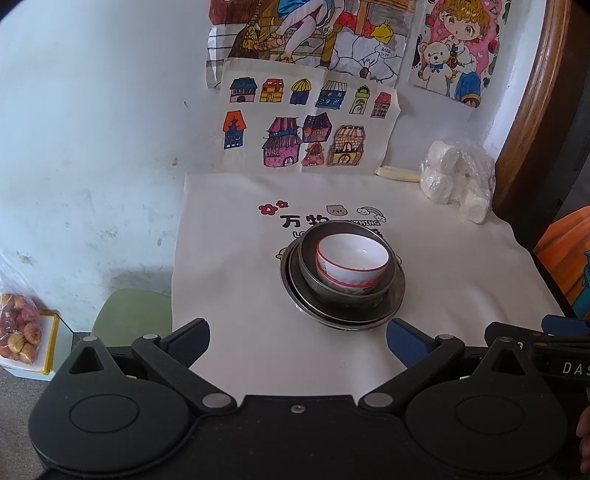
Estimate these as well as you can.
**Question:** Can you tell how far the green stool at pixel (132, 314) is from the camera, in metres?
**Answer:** 0.56 metres

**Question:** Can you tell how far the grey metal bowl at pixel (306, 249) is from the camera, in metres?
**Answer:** 0.34 metres

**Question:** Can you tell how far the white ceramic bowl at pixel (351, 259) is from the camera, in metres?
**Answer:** 0.33 metres

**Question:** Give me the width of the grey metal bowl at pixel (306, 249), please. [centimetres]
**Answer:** 12 centimetres

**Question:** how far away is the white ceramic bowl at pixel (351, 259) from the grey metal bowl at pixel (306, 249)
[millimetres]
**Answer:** 56 millimetres

